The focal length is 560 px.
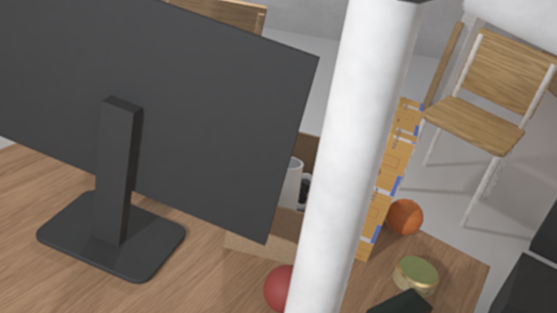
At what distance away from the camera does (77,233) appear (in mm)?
989

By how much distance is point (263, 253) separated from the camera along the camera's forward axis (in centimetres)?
105.5

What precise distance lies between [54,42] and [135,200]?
0.36m

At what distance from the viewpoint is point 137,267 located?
3.132 ft

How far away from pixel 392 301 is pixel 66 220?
600 mm

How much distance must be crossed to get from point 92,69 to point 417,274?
27.07 inches

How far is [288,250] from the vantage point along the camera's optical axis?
41.13 inches

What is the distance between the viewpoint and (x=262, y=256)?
41.70 inches

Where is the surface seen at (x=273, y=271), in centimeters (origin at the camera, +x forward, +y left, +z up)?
(94.3, 0.9, -19.3)

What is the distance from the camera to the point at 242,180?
86.7cm

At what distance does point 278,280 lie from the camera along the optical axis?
0.92 metres

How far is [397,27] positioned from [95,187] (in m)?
0.66

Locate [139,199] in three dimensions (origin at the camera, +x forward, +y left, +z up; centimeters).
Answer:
(111.8, 27.6, -8.6)

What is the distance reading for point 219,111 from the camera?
0.82 meters
